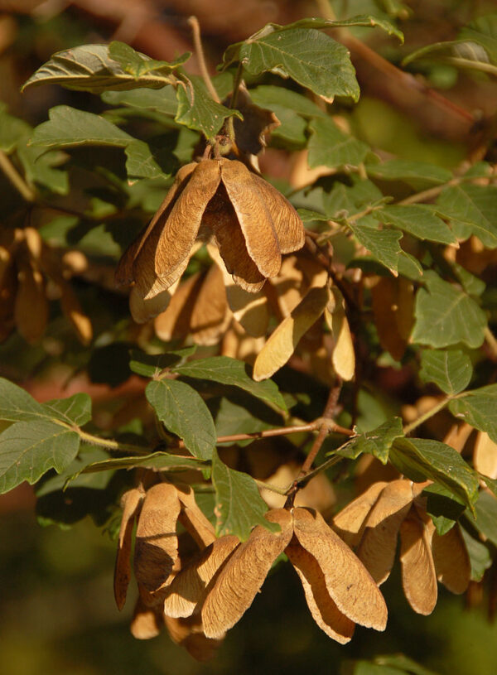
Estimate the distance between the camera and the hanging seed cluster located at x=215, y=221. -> 10.8 inches.
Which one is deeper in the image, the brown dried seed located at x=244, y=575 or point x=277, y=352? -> Point x=277, y=352.
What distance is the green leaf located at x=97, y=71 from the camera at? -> 11.2 inches.
